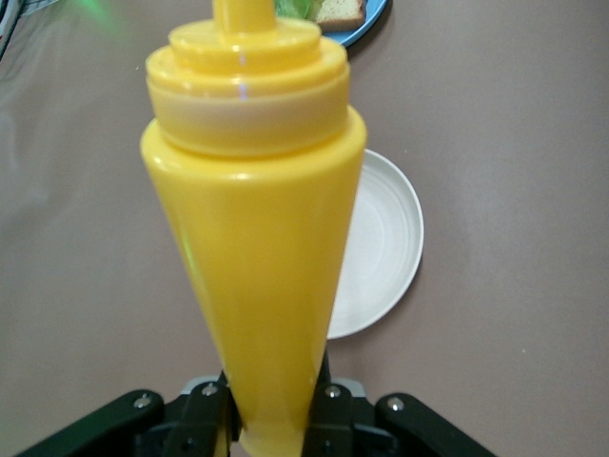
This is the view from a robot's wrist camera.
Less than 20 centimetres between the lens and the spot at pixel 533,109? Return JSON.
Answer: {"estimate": false}
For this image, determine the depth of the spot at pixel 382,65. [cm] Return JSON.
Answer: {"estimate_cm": 43.2}
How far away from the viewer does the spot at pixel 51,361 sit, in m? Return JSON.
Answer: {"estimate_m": 0.471}
